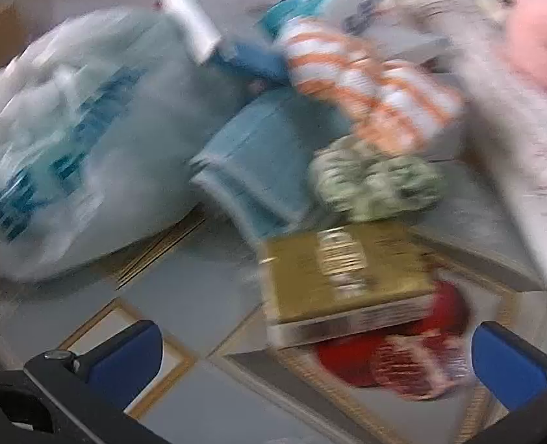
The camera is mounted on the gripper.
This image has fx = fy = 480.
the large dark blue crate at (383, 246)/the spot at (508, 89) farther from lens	Can't see any large dark blue crate
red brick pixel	Not in view
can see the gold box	True
